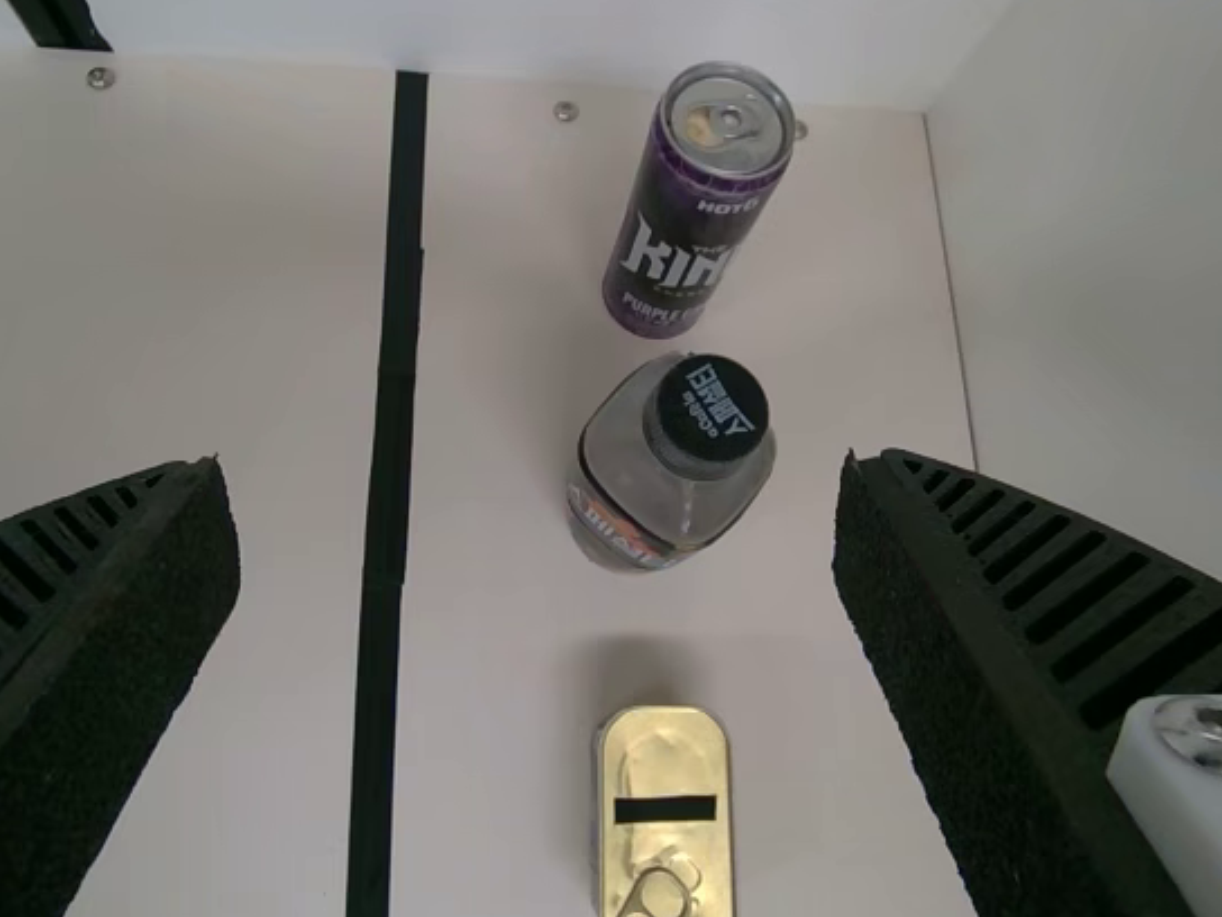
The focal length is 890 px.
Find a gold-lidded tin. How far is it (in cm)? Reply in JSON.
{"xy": [666, 774], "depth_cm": 36.6}
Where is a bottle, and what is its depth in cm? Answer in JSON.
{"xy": [679, 448], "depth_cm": 28.4}
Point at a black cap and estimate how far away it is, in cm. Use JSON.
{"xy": [710, 396], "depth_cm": 29.1}
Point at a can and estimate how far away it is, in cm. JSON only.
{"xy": [724, 126], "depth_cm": 34.2}
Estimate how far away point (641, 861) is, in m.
0.355
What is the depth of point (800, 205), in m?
0.514
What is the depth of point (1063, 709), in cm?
6.9
